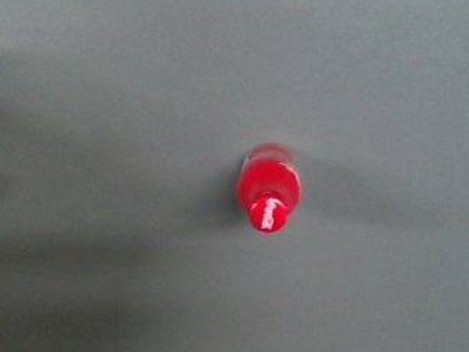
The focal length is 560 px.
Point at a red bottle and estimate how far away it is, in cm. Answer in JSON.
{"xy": [268, 185], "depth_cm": 41.7}
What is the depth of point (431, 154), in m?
0.55
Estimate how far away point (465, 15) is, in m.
0.51
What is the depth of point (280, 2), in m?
0.52
